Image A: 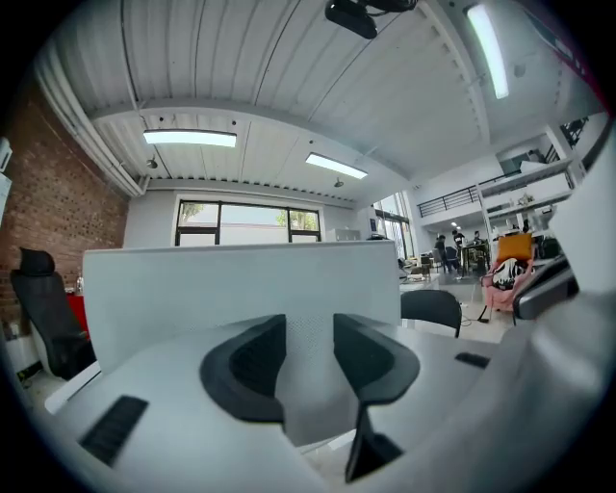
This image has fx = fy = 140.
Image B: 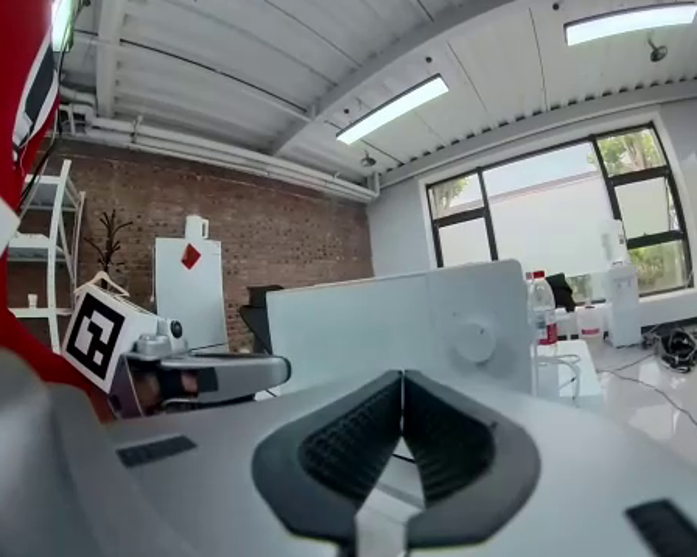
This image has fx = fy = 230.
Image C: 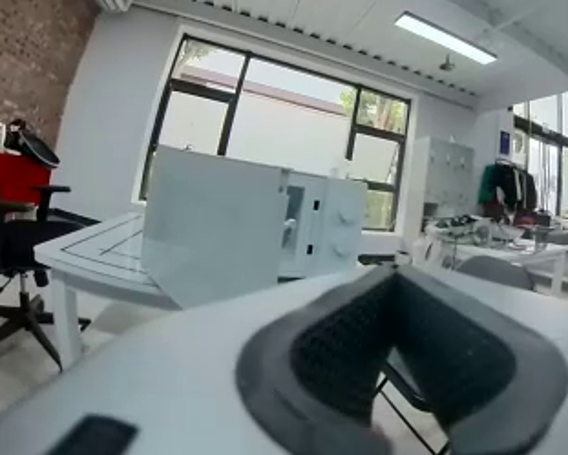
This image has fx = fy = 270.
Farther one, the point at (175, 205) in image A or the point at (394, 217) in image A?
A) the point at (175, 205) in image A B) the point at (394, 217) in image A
B
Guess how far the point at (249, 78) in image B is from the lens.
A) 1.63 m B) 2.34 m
A
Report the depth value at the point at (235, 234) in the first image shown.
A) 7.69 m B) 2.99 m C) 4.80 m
B
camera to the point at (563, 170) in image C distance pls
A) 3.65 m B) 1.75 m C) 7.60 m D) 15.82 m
A
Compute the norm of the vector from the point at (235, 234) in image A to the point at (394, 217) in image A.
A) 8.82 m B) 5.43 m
B
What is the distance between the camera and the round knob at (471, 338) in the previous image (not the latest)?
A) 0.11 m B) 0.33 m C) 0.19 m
C
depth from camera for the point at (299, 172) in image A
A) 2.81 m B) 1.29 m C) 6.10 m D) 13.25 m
A
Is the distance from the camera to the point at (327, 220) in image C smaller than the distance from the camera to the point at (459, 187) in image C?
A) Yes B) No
A
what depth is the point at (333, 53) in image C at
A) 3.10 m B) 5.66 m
A
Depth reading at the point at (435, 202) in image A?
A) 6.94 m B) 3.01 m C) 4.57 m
C
